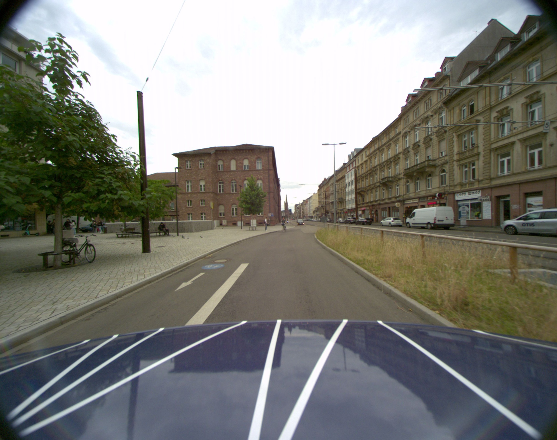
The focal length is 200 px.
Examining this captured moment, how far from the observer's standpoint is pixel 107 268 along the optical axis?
7036mm

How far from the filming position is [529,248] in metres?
8.64

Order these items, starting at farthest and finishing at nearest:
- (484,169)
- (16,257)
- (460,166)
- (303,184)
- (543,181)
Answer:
(303,184) > (460,166) > (484,169) > (543,181) > (16,257)

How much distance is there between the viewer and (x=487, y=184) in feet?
65.4

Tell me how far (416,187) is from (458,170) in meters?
7.85

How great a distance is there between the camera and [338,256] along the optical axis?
7699 mm

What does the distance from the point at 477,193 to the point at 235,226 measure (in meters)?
37.0

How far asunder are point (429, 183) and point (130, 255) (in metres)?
35.5

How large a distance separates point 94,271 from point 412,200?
3785 cm

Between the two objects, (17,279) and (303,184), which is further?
(303,184)

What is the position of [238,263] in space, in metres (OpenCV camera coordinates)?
(-1.63, 1.61, 7.68)

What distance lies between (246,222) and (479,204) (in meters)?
36.5

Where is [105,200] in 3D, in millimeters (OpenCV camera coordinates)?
(-5624, -705, 6321)

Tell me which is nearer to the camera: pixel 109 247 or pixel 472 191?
pixel 109 247

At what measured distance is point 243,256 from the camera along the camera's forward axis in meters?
9.01

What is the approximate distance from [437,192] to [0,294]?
35803 millimetres

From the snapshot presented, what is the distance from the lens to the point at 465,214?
22.7 m

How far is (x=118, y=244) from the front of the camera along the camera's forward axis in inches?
557

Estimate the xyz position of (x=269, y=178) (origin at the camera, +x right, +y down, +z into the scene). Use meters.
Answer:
(-2.10, -9.32, 41.60)

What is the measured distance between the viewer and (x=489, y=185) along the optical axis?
64.4 feet

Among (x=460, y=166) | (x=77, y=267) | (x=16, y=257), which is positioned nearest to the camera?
(x=77, y=267)

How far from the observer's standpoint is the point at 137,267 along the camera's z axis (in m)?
6.95

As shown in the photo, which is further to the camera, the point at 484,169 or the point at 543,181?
the point at 484,169
